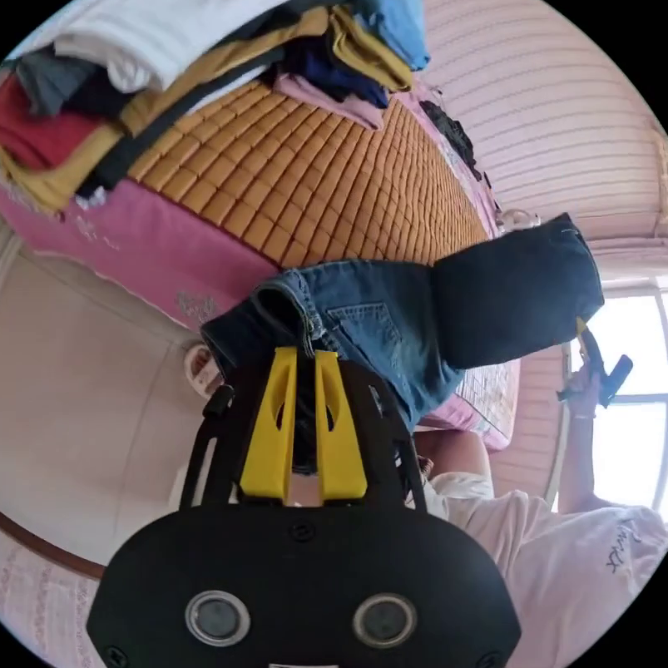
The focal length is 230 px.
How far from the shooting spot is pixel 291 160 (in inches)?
11.64

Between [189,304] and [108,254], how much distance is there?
0.549ft

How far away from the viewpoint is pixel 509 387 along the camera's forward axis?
125.3 cm

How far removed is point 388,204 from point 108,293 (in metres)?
0.824

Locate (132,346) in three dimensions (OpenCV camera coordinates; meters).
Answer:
(-0.626, 0.031, 0.562)

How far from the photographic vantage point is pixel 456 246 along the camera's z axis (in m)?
0.705

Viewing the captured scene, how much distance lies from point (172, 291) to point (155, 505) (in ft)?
2.550

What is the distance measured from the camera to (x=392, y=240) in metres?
0.431

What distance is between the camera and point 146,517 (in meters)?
0.489

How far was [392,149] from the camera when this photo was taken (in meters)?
0.505

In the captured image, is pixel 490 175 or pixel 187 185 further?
pixel 490 175

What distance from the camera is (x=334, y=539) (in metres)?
0.042

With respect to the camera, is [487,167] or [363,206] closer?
[363,206]

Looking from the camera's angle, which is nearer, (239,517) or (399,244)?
(239,517)

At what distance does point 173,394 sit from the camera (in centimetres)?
63.6

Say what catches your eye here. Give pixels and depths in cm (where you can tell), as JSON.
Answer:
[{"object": "blue jeans", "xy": [376, 317]}, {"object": "slipper", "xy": [196, 359], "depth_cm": 66.2}, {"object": "pink sheet", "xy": [134, 230], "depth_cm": 19.5}]

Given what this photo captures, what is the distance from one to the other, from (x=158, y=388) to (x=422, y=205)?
3.136 ft

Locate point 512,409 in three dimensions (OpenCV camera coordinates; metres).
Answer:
(1.320, 0.522, 1.384)
